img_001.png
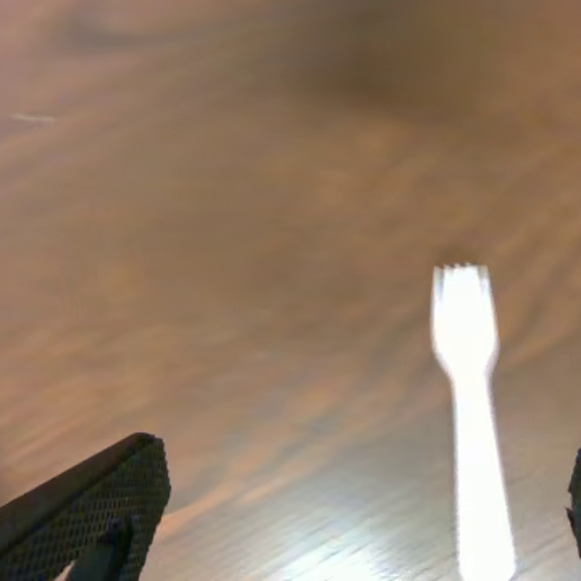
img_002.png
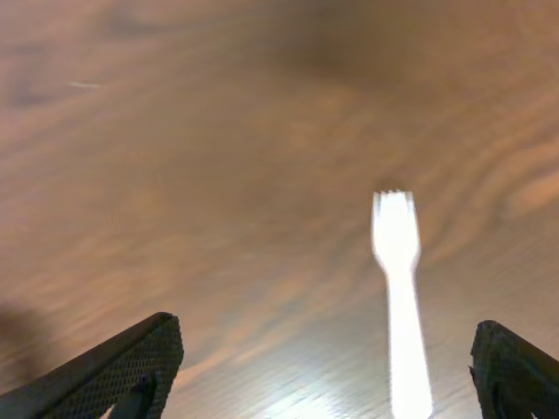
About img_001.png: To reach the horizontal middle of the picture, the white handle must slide left.
